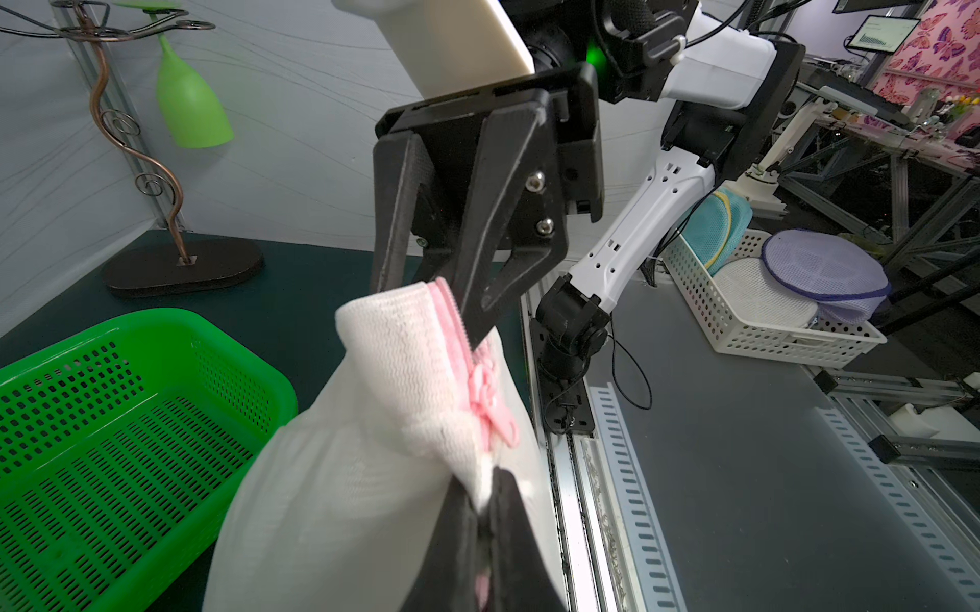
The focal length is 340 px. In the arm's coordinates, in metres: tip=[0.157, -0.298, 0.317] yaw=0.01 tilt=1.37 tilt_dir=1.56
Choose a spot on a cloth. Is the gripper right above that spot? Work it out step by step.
Cloth: at (416, 415)
Going straight down, the gripper lands at: (484, 489)
Offset right in the picture ≈ -0.020 m
Offset up in the picture ≈ 0.010 m
Picture right, in the arm's axes = (cos(yaw), sin(yaw)) = (cos(0.01), sin(0.01)) = (1.000, 0.010)
Picture up, in the arm's axes = (-sin(yaw), cos(yaw)) = (-0.010, 1.000)
Move = offset right × picture right + offset up × picture up = -0.020 × (1.000, 0.010) + 0.010 × (-0.010, 1.000) = (-0.020, 0.010) m
Target = tip + move = (0.157, -0.298) + (-0.020, 0.010) = (0.137, -0.288) m
Length of the move = √((-0.020)² + 0.010²) = 0.022 m
Lined up (within 0.02 m)? 0.022 ≥ 0.02, so no
